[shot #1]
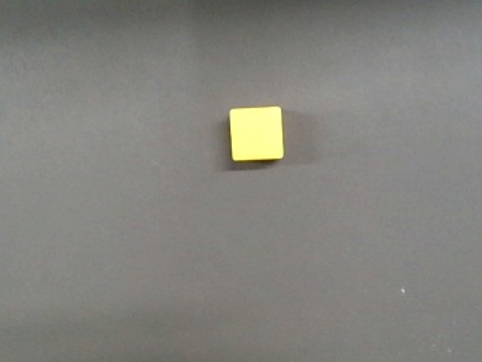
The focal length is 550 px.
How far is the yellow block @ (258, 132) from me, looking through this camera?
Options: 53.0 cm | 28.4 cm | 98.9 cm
53.0 cm
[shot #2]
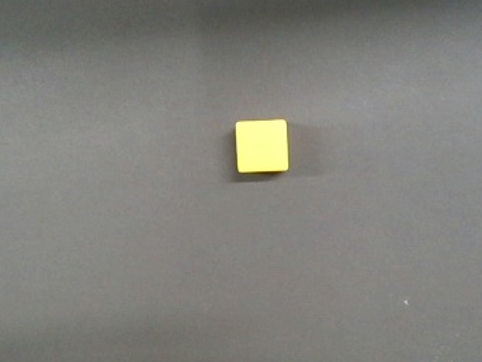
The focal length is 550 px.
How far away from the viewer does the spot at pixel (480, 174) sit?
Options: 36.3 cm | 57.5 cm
57.5 cm
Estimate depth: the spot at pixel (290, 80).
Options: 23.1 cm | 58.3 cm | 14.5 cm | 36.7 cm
58.3 cm
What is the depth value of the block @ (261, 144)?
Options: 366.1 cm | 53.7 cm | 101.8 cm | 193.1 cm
53.7 cm
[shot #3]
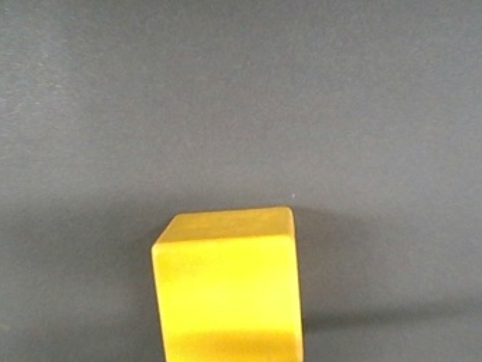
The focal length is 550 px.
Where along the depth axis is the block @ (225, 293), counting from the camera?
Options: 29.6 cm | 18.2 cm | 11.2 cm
18.2 cm
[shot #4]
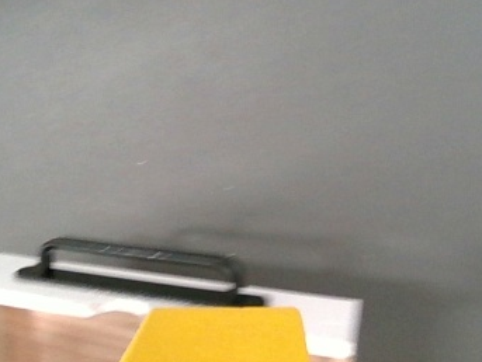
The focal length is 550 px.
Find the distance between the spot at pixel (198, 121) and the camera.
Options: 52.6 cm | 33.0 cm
52.6 cm
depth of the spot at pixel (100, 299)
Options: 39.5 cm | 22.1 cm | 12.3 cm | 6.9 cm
39.5 cm
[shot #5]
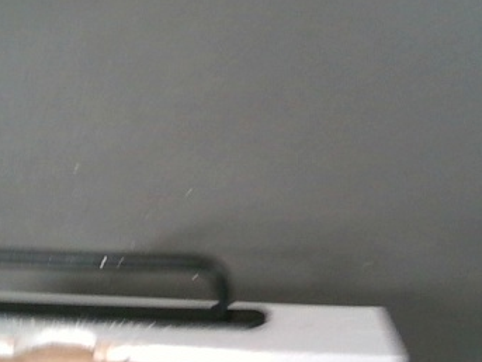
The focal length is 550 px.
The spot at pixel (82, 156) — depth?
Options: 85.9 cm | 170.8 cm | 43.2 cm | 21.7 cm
43.2 cm
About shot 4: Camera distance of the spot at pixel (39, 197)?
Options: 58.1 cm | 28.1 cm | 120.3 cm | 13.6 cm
58.1 cm
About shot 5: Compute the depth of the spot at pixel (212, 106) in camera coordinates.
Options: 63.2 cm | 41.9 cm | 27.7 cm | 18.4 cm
41.9 cm
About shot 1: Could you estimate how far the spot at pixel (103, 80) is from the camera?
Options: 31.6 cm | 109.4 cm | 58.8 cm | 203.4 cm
58.8 cm
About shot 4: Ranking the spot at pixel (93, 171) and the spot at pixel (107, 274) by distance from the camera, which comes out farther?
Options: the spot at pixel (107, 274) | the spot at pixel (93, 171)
the spot at pixel (93, 171)
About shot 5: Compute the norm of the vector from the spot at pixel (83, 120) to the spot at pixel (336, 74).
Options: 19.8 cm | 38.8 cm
19.8 cm
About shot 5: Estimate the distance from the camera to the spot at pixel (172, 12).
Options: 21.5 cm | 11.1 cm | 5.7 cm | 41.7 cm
41.7 cm
